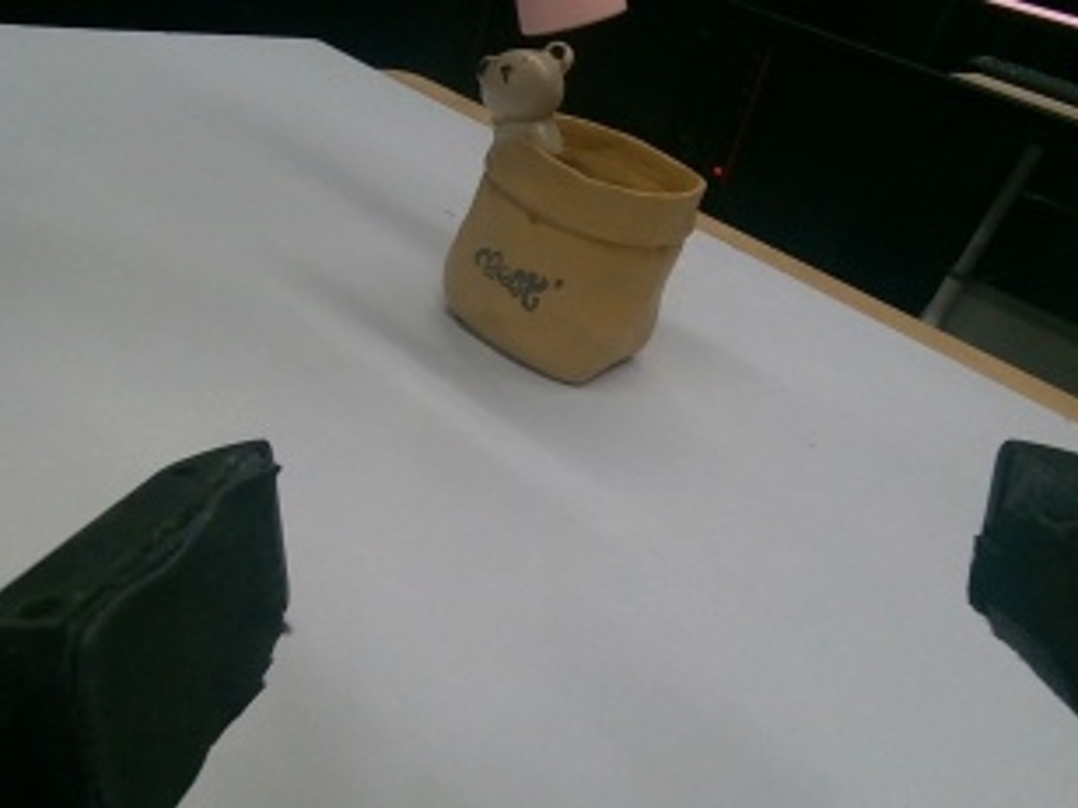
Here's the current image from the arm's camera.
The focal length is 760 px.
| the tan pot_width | 7 centimetres |
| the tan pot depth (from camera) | 25 centimetres |
